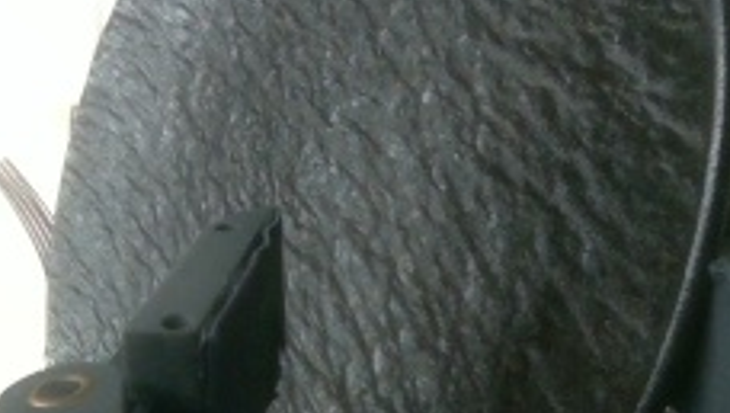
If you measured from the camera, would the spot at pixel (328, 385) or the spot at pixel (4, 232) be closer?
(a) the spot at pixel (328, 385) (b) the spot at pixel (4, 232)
(a) the spot at pixel (328, 385)
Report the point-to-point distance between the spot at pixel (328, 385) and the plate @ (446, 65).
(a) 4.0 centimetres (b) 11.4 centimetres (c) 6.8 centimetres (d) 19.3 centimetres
(c) 6.8 centimetres
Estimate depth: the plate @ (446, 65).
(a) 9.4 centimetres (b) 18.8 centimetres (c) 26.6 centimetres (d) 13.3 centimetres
(d) 13.3 centimetres
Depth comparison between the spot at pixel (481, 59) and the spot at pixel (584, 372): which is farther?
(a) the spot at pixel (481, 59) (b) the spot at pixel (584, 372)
(a) the spot at pixel (481, 59)
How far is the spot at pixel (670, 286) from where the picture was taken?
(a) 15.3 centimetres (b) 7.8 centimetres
(b) 7.8 centimetres
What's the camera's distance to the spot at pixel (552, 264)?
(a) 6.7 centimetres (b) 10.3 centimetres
(b) 10.3 centimetres
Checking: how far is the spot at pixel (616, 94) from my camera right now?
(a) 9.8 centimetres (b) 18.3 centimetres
(a) 9.8 centimetres
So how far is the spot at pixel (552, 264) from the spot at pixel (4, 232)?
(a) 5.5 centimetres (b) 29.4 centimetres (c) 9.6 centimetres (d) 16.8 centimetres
(b) 29.4 centimetres
